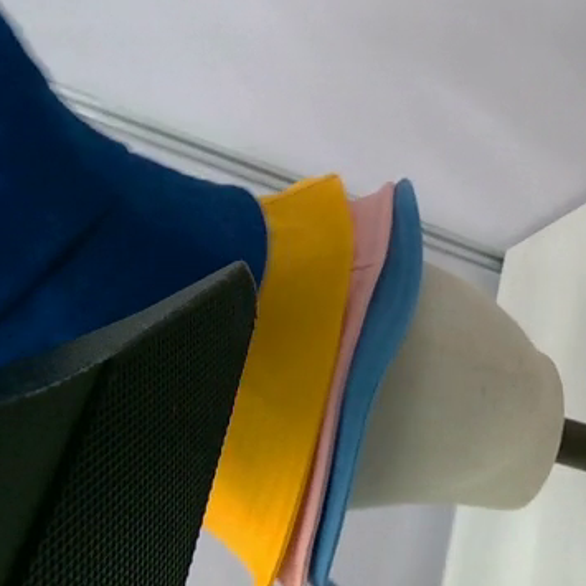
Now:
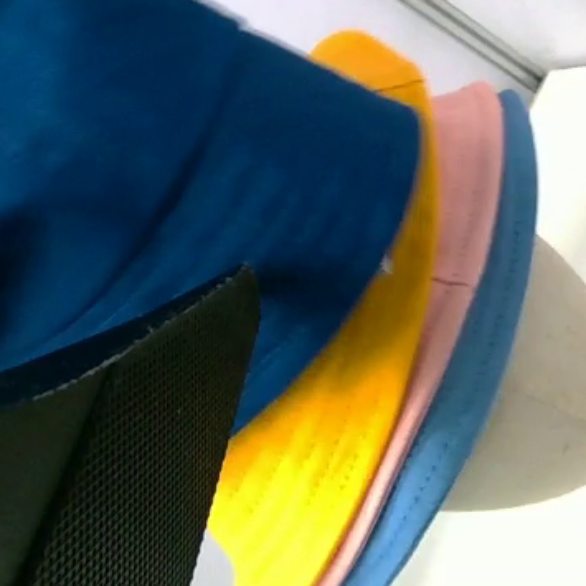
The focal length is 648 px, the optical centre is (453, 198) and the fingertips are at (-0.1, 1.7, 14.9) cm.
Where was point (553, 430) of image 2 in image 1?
[469, 372]
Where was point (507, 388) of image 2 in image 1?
[420, 339]
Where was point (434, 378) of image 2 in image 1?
[355, 332]
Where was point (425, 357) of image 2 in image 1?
[348, 320]
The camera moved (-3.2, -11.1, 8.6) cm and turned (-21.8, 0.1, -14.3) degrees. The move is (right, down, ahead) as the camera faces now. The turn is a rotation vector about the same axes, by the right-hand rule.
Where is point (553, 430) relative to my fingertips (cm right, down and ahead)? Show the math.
Match in image 1: (469, 372)
Lens distortion: small
Without the rotation = (469, 372) rotated by (21.8, -0.1, 14.3) degrees = (456, 122)
Parallax in y = 122 - 430 = -308 px
Pixels from centre = 122 - 198 = -76 px
Depth = (focal length × move down - pixels from centre × move ahead) / parallax = (648 × (-11.1) - (-76) × 8.6) / (-308) = (-7192.8 - (-653.6)) / (-308) = -6539.2 / (-308) = 21.2 cm
Right of the camera = (x - centre x) × depth / focal length = (553 - 453) × 21.2 / 648 = 3.3 cm
Down from the camera = (y - centre y) × depth / focal length = (430 - 198) × 21.2 / 648 = 7.6 cm
From the fingertips = (right, down, depth) - fingertips = (3.3, 7.6, 21.2) - (-0.1, 1.7, 14.9) = (3.4, 5.9, 6.3) cm
If I closed now, would that point be between the fingertips? no
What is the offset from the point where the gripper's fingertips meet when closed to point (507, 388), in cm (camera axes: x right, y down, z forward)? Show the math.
Match in image 1: (420, 339)
Lens distortion: small
Without the rotation = (420, 339) rotated by (21.8, -0.1, 14.3) degrees = (416, 79)
Parallax in y = 79 - 388 = -309 px
Pixels from centre = 79 - 198 = -119 px
Depth = (focal length × move down - pixels from centre × move ahead) / parallax = (648 × (-11.1) - (-119) × 8.6) / (-309) = (-7192.8 - (-1023.4)) / (-309) = -6169.4 / (-309) = 20.0 cm
Right of the camera = (x - centre x) × depth / focal length = (507 - 453) × 20.0 / 648 = 1.7 cm
Down from the camera = (y - centre y) × depth / focal length = (388 - 198) × 20.0 / 648 = 5.9 cm
From the fingertips = (right, down, depth) - fingertips = (1.7, 5.9, 20.0) - (-0.1, 1.7, 14.9) = (1.8, 4.2, 5.1) cm
If I closed now, would that point be between the fingertips? no
